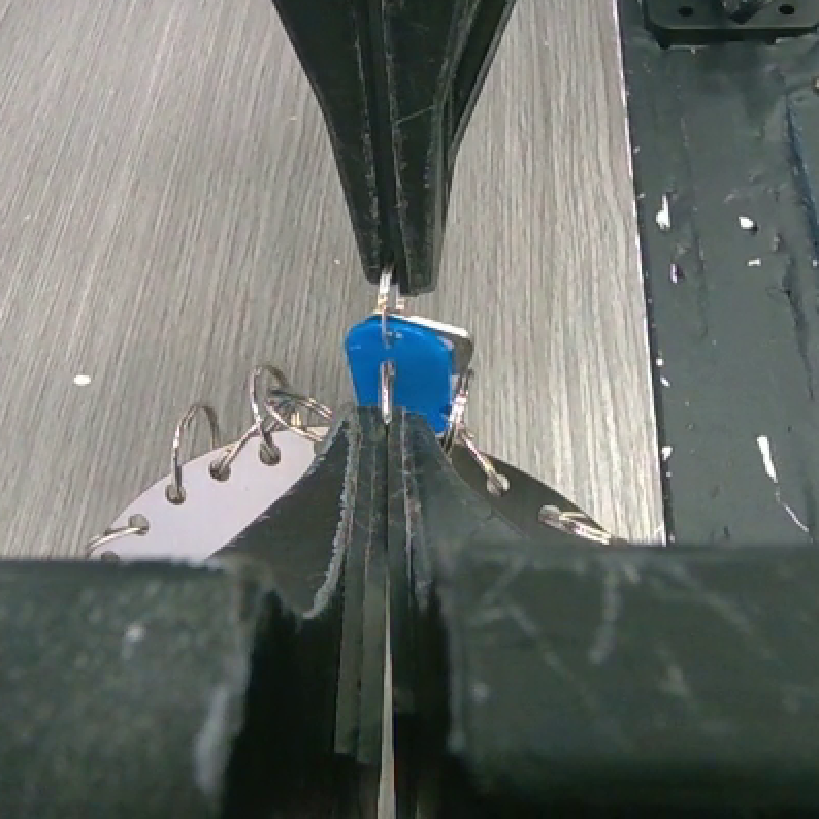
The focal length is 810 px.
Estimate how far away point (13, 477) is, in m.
0.26
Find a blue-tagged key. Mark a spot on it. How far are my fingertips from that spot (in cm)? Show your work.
Where the fingertips would meet: pixel (385, 427), depth: about 14.9 cm
Blue-tagged key: pixel (428, 353), depth: about 15.8 cm
Forward = object depth - fingertip depth = 15.8 - 14.9 = 0.9 cm
Right of the fingertips: about 0.8 cm
Down from the fingertips: about -1.3 cm
Distance = sqrt(forward^2 + right^2 + down^2) = sqrt(0.9^2 + 0.8^2 + (-1.3)^2) = 1.8 cm
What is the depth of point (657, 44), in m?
0.34
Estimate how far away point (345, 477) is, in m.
0.11
